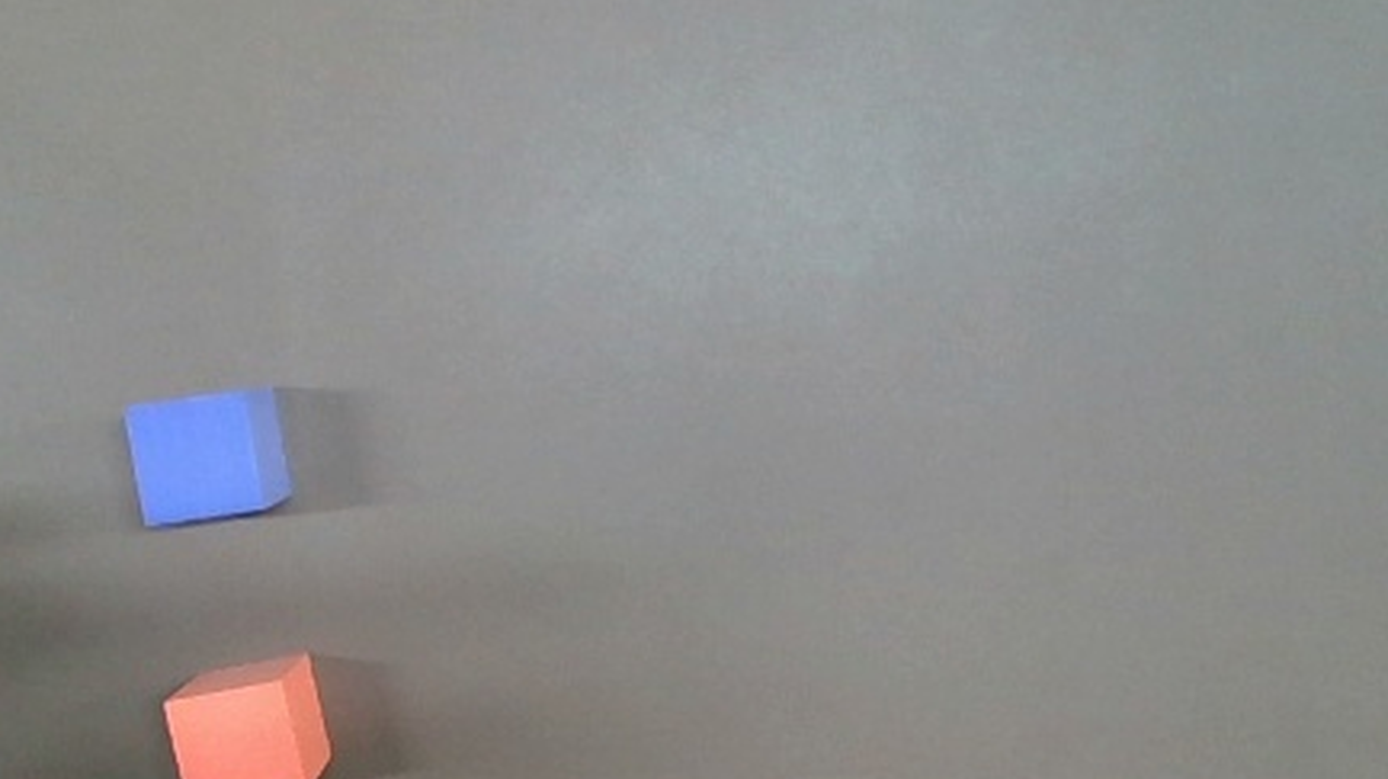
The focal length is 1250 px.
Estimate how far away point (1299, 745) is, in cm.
68.8
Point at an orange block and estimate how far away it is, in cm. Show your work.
Position in the image: (248, 732)
Opposite edges: (173, 750), (320, 720)
Apparent size = √((320 - 173)² + (750 - 720)²) = 150 px
Real size ≈ 7.5 cm
Distance = focal length × real size / apparent size = 1250 × 7.5 / 150 = 62.5 cm
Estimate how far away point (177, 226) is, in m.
0.654
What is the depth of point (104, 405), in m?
0.667
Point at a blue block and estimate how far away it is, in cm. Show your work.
Position in the image: (206, 450)
Opposite edges: (135, 467), (284, 446)
Apparent size = √((284 - 135)² + (467 - 446)²) = 150 px
Real size ≈ 7.3 cm
Distance = focal length × real size / apparent size = 1250 × 7.3 / 150 = 60.8 cm
